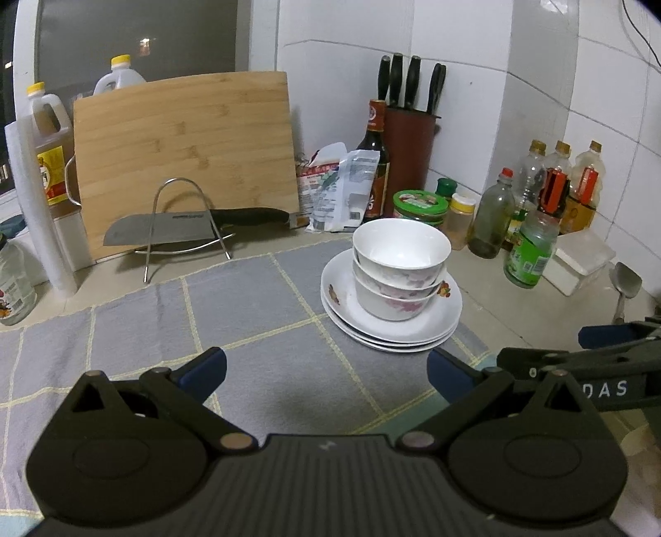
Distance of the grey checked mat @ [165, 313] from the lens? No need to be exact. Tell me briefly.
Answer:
The camera is 0.37 m from the grey checked mat @ [165, 313].
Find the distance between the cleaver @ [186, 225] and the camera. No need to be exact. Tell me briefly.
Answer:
Somewhere near 0.42 m.
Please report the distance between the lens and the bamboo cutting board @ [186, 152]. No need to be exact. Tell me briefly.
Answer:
Somewhere near 0.40 m.
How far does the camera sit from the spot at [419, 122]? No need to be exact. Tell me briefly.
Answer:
Estimated at 0.51 m.
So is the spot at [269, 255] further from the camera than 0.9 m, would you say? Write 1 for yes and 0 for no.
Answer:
0
